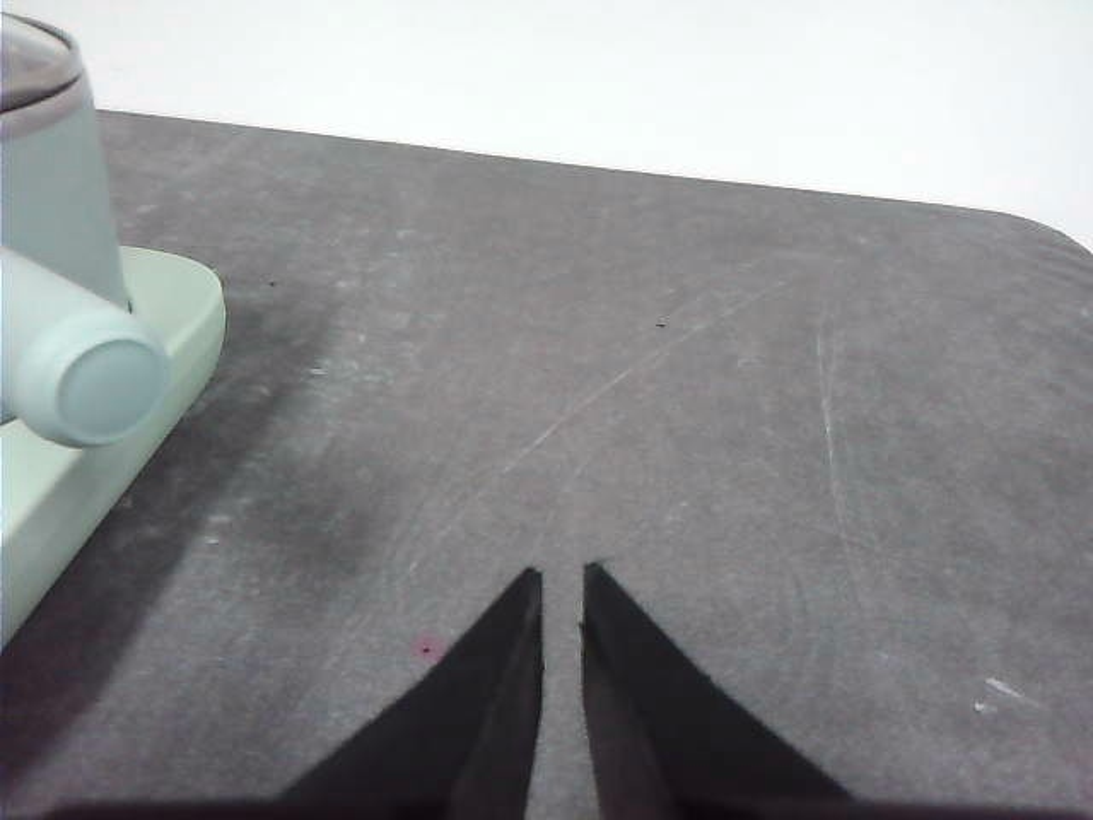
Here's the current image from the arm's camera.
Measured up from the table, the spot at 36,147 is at 130 mm.
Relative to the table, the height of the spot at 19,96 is 144 mm.
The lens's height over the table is 208 mm.
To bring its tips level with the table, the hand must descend 115 mm.
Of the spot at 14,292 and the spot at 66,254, the spot at 66,254 is lower.
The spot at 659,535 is 0 mm above the table.
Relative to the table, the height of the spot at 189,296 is 55 mm.
